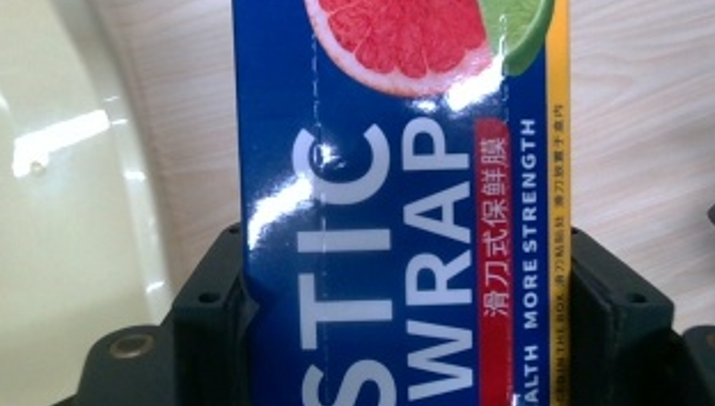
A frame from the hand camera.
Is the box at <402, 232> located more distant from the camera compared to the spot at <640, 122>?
No
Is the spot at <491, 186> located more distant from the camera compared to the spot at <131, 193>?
No
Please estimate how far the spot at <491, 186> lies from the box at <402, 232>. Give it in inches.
0.6
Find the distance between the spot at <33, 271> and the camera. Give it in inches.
12.0
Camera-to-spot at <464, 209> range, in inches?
3.2
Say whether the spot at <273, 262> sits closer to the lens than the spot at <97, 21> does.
Yes
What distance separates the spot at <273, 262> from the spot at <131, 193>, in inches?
10.7
